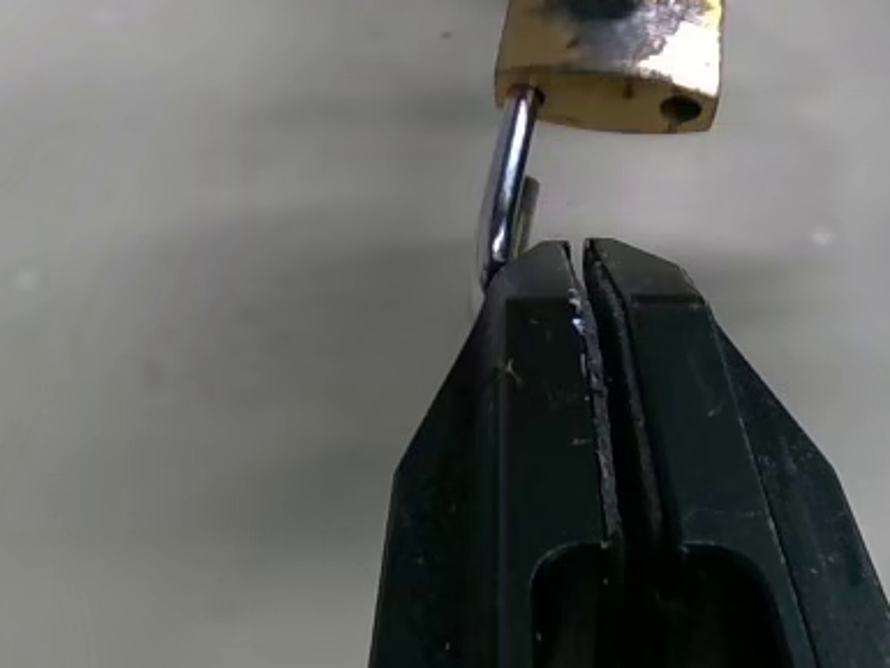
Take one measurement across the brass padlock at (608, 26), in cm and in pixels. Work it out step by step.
Physical size: about 2.4 cm
Opposite edges: (505, 21), (722, 33)
Size in the image = sqrt((722 - 505)^2 + (33 - 21)^2) = 217 px
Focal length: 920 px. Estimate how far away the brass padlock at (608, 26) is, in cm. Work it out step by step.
Depth = focal length * physical size / size in the image = 920 * 2.4 / 217 = 10.2 cm
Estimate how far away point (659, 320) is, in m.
0.07
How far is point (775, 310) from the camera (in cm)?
20.0
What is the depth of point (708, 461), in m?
0.06
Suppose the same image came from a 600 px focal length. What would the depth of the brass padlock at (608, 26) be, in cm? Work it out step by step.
Depth = focal length * physical size / size in the image = 600 * 2.4 / 217 = 6.6 cm
